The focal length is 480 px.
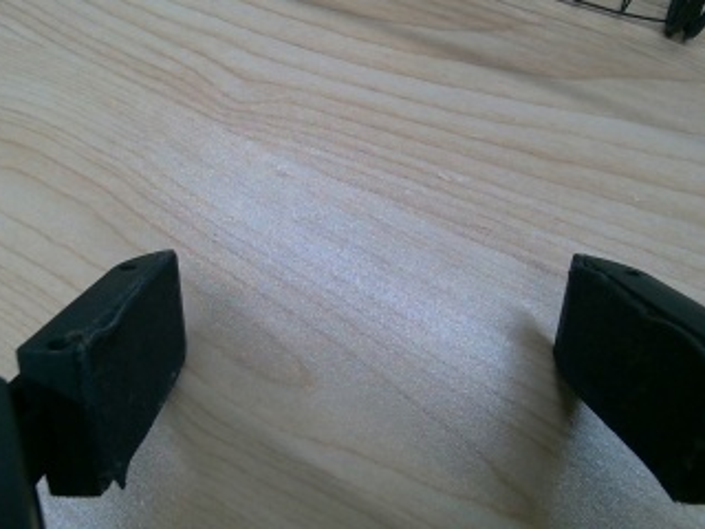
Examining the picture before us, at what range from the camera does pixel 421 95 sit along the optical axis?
5.39 inches

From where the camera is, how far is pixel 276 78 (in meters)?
0.14

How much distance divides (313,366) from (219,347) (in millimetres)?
21

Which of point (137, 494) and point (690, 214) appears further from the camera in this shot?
point (690, 214)

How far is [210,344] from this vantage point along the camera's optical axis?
101 mm

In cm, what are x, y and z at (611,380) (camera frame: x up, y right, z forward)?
(-1.9, 4.2, 8.0)

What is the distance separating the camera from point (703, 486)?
66 mm

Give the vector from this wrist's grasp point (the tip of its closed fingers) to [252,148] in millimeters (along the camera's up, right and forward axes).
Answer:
(37, -30, 13)

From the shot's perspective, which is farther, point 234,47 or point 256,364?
point 234,47

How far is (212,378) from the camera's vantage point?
9.8 cm

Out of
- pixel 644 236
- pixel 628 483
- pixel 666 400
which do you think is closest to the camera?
pixel 666 400

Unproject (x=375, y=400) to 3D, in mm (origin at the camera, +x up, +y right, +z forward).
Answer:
(-28, 5, 98)

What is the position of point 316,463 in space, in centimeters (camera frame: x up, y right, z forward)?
(-3.8, -0.7, 9.2)

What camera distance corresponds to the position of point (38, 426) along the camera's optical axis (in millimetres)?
54

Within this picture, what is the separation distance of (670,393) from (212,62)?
0.448 feet

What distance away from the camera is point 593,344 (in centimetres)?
8.4

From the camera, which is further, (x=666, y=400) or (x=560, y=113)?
(x=560, y=113)

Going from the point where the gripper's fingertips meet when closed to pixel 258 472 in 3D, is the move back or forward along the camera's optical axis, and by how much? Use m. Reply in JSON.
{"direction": "back", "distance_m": 0.022}

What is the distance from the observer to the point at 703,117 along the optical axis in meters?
0.14

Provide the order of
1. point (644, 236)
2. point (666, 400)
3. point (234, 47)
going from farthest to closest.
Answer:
point (234, 47)
point (644, 236)
point (666, 400)

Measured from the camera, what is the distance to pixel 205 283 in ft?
0.35

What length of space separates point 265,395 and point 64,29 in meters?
0.13

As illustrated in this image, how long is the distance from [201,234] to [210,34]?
0.237 ft

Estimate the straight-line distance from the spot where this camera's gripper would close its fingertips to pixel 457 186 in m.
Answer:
0.04

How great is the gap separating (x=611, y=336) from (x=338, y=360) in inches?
2.00

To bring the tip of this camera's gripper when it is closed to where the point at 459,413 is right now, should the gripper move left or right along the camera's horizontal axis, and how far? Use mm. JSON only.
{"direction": "right", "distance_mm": 18}

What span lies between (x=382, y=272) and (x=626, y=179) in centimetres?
7.0
